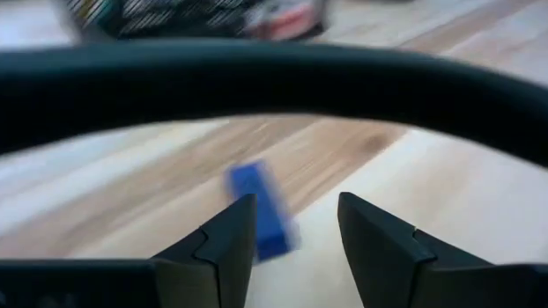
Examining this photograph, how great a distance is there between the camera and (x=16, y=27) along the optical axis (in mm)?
259

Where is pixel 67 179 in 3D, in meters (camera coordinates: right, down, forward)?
(-0.106, 0.013, 0.145)

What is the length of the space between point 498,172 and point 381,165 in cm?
7.1

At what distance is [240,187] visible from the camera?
0.466ft

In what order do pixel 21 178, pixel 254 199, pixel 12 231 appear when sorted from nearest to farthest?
1. pixel 254 199
2. pixel 12 231
3. pixel 21 178

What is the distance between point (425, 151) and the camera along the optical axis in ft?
0.579

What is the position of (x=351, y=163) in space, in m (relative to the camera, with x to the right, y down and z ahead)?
(0.045, 0.005, 0.165)

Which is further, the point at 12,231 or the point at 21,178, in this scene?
the point at 21,178

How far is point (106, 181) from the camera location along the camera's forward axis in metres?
0.145

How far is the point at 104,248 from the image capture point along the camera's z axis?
12.0cm

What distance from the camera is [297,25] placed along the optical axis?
9.97 inches

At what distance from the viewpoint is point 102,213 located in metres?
0.132

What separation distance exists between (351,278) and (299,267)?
0.022m

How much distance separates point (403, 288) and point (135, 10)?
23.2 centimetres

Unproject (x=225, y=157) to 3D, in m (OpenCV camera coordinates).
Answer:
(-0.028, 0.002, 0.163)

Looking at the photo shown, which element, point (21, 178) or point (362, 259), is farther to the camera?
point (21, 178)

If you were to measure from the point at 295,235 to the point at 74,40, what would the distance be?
26.1cm

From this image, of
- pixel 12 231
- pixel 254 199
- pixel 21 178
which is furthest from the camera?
pixel 21 178

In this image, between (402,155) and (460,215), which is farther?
(402,155)

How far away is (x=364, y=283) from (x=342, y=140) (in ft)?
0.356

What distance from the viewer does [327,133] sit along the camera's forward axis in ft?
0.602

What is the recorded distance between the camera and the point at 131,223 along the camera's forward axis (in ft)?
0.426

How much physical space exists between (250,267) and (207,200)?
0.057m
